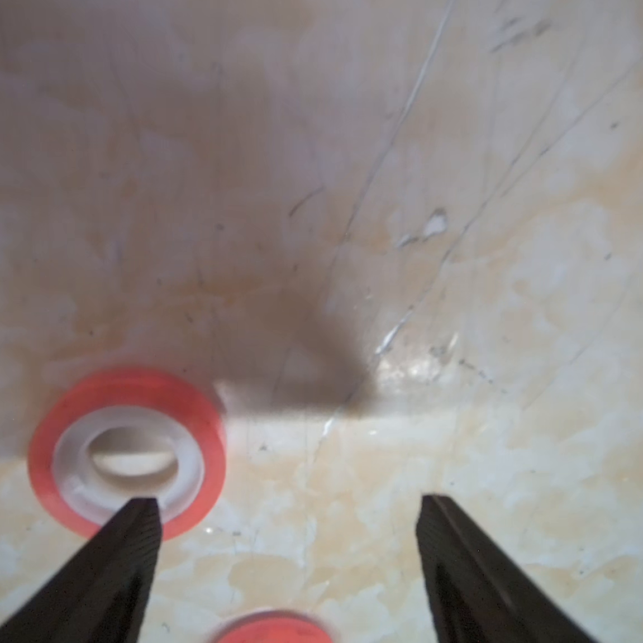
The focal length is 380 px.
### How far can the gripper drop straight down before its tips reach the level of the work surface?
The drop is 21 millimetres.

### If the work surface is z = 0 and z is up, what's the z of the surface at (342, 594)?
Its height is 0 millimetres.

